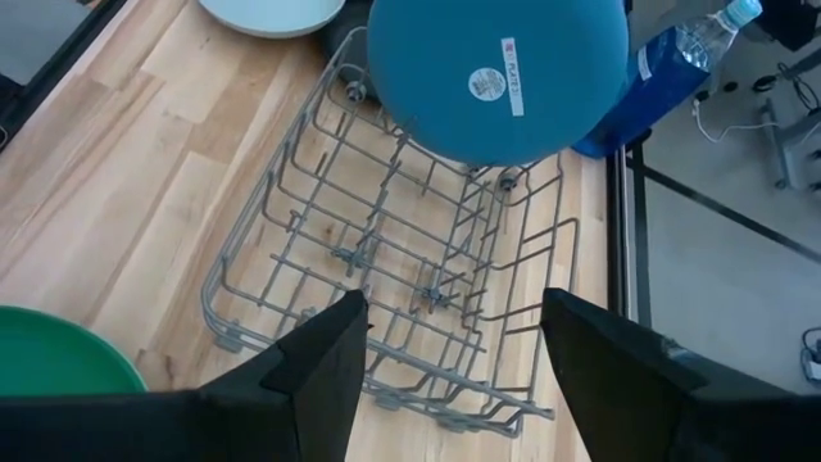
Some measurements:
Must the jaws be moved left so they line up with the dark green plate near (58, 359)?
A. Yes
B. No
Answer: A
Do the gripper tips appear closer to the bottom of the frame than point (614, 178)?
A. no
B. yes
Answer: B
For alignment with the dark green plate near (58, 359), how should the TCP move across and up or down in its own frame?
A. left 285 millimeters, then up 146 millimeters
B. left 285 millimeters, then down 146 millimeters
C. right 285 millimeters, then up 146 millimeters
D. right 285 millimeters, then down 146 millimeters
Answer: B
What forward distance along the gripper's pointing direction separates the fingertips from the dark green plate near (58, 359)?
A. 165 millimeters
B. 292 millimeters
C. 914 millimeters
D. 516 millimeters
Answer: A
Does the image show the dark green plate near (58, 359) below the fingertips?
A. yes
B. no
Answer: A
